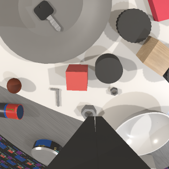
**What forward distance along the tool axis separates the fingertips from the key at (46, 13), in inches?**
Approx. 4.6 inches.

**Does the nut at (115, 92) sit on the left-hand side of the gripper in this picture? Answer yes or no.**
no

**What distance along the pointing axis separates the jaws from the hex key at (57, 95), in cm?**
12.5 centimeters in the pointing direction.

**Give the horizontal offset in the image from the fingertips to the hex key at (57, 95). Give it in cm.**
6.4 centimeters to the left or so.

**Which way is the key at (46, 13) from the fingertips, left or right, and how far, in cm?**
Looks like 6.9 centimeters to the left.

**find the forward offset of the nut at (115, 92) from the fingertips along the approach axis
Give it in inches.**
Still 4.8 inches.

